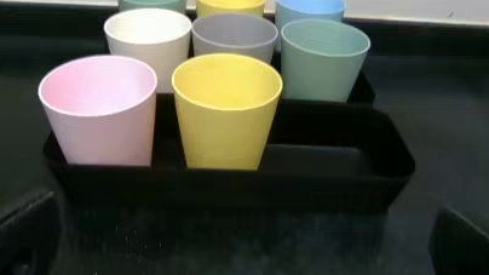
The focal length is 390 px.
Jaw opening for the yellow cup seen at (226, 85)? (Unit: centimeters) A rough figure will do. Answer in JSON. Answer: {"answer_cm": 7}
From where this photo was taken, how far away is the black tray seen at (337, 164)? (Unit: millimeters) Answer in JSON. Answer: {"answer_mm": 341}
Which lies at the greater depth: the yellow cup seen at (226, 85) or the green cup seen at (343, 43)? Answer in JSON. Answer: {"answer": "green cup"}
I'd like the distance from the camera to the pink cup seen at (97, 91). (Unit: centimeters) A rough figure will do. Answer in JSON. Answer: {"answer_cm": 30}
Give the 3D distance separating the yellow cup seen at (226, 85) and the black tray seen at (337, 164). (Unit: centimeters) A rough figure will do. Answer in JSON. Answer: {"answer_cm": 12}
